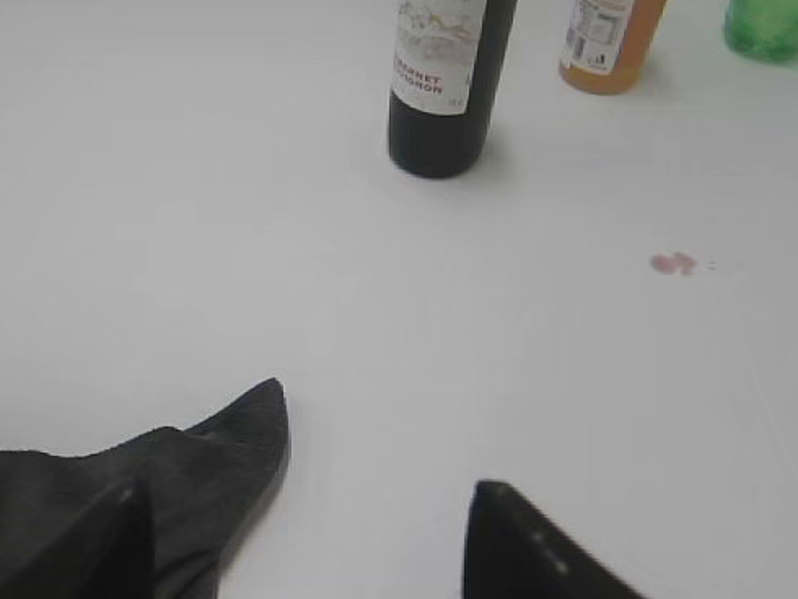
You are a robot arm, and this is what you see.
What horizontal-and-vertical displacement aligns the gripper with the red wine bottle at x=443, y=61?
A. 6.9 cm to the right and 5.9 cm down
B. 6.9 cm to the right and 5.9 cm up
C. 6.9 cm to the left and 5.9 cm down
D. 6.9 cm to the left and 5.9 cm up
B
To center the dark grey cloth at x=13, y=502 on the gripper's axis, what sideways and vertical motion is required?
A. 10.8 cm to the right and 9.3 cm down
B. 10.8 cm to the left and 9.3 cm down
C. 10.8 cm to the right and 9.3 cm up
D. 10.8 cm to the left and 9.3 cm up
B
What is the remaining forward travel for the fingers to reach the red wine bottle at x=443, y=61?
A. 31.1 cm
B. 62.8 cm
A
